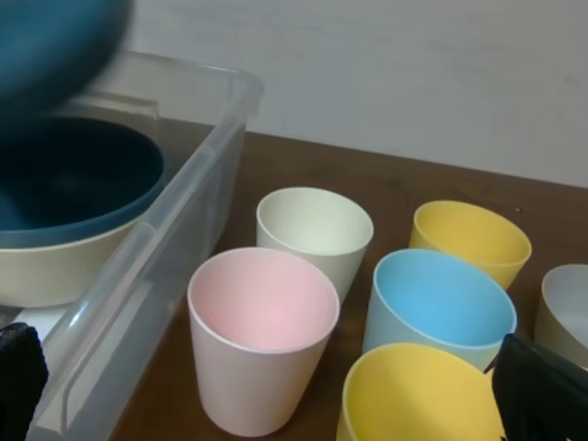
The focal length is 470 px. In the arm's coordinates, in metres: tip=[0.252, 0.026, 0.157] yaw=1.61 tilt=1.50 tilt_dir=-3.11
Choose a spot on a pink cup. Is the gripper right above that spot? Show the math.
Pink cup: at (265, 318)
Spot straight below the gripper: below the picture
Offset right in the picture: about 0.011 m
Offset up in the picture: about 0.149 m
Picture right, in the arm's axes = (cos(yaw), sin(yaw)) = (cos(1.61), sin(1.61)) = (-0.039, 0.999)
Picture up, in the arm's axes = (-sin(yaw), cos(yaw)) = (-0.999, -0.039)
Move = offset right * picture right + offset up * picture up = 0.011 * (-0.039, 0.999) + 0.149 * (-0.999, -0.039) = (-0.149, 0.005) m
New position = tip + move = (0.252, 0.026) + (-0.149, 0.005) = (0.103, 0.031) m
Distance to move = sqrt((-0.149)^2 + 0.005^2) = 0.149 m
Lined up (within 0.02 m)? 0.149 >= 0.02, so no
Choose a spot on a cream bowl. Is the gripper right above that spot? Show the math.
Cream bowl: at (19, 278)
Spot straight below the gripper: below the picture
Offset right in the picture: about -0.134 m
Offset up in the picture: about 0.149 m
Picture right, in the arm's axes = (cos(yaw), sin(yaw)) = (cos(1.61), sin(1.61)) = (-0.039, 0.999)
Picture up, in the arm's axes = (-sin(yaw), cos(yaw)) = (-0.999, -0.039)
Move = offset right * picture right + offset up * picture up = -0.134 * (-0.039, 0.999) + 0.149 * (-0.999, -0.039) = (-0.144, -0.140) m
New position = tip + move = (0.252, 0.026) + (-0.144, -0.140) = (0.108, -0.114) m
Distance to move = sqrt((-0.144)^2 + (-0.140)^2) = 0.201 m
Lined up (within 0.02 m)? 0.201 >= 0.02, so no
